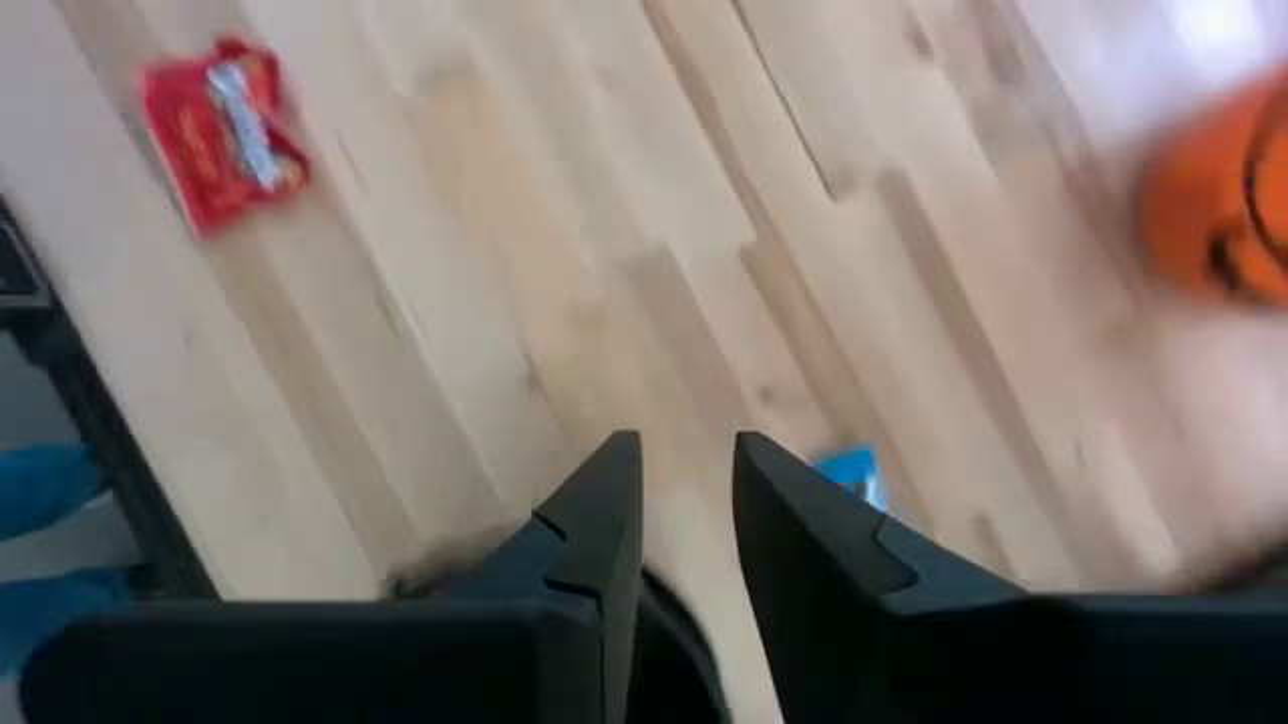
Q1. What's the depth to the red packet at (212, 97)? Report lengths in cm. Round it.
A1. 30 centimeters

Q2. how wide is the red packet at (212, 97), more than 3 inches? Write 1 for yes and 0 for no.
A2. 0

